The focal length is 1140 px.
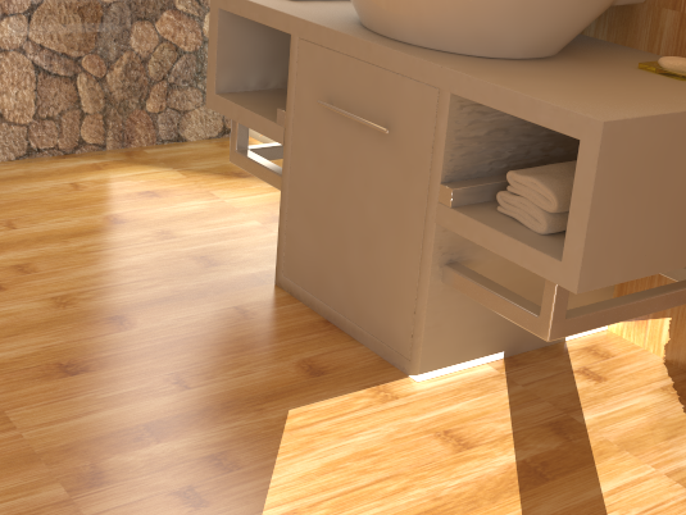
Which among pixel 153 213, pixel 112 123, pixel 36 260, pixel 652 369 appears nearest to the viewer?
pixel 652 369

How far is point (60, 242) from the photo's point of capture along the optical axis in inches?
99.3

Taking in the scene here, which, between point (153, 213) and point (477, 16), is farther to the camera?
point (153, 213)

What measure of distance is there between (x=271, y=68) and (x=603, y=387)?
3.38 ft

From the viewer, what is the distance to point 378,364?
2099mm

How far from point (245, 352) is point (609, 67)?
2.72 feet

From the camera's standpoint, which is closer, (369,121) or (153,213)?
(369,121)

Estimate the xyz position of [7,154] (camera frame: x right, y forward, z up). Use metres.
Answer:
(-0.88, 2.98, 0.27)

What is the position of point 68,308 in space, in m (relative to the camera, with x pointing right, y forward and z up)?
(-0.53, 2.21, -0.10)

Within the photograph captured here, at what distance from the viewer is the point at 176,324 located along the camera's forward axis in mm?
2184

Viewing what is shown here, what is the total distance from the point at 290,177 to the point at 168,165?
893mm

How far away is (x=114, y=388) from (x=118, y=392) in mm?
14

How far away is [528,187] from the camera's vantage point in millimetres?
1837

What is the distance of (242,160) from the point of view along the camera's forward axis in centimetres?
249

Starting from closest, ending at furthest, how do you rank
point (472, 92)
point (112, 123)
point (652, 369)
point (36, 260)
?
point (472, 92)
point (652, 369)
point (36, 260)
point (112, 123)

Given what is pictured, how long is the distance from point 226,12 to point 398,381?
0.92 m

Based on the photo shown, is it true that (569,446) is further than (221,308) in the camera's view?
No

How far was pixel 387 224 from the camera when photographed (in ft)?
6.71

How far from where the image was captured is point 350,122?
6.85 feet

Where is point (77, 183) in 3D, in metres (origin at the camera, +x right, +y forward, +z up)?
(-0.68, 2.90, 0.19)

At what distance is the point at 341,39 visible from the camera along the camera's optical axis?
81.5 inches

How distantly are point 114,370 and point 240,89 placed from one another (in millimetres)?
798

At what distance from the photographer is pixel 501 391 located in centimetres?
204
